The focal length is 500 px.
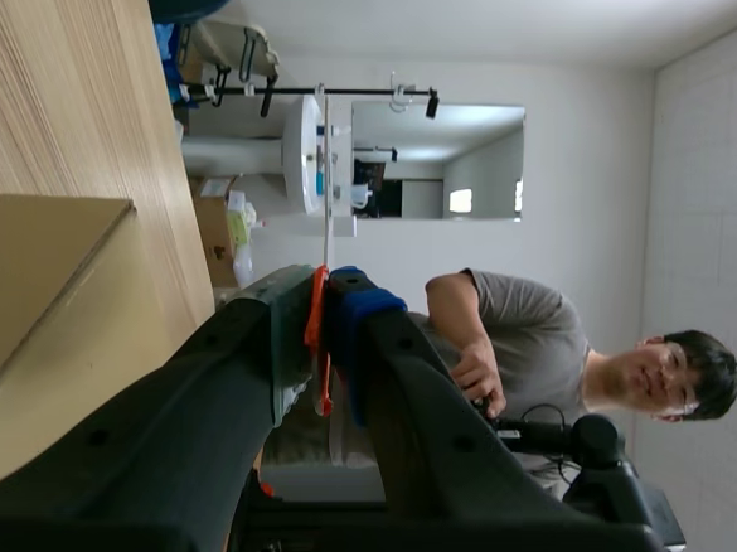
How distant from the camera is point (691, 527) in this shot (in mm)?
2106

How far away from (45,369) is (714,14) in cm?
237.5

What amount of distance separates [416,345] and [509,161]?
8.456 ft

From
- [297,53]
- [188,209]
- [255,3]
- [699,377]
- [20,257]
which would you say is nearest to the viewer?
[20,257]

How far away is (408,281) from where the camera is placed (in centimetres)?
251.7

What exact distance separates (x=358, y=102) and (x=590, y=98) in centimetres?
113.0

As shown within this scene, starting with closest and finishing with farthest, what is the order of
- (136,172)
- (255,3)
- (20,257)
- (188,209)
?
(20,257)
(136,172)
(188,209)
(255,3)

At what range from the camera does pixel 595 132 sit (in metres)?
2.384

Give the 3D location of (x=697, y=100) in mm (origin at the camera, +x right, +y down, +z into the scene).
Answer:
(1418, -758, 2084)

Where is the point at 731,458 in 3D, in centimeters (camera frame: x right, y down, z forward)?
(140.5, 70.6, 189.2)

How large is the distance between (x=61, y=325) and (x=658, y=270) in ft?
8.696

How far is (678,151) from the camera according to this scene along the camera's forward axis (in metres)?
2.198

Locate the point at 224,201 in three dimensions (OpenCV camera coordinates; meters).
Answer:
(-0.588, -0.307, 2.014)

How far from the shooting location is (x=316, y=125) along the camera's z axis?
227.1 centimetres

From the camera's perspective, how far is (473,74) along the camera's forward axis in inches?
92.84

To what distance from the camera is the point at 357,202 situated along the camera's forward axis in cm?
247.1

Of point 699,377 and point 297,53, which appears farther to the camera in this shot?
point 297,53

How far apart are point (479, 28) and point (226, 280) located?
151.6 cm

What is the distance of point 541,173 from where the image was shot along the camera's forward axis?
7.944 ft

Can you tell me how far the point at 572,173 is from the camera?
2414 mm

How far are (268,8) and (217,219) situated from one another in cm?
84.4

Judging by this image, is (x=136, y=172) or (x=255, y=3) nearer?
(x=136, y=172)
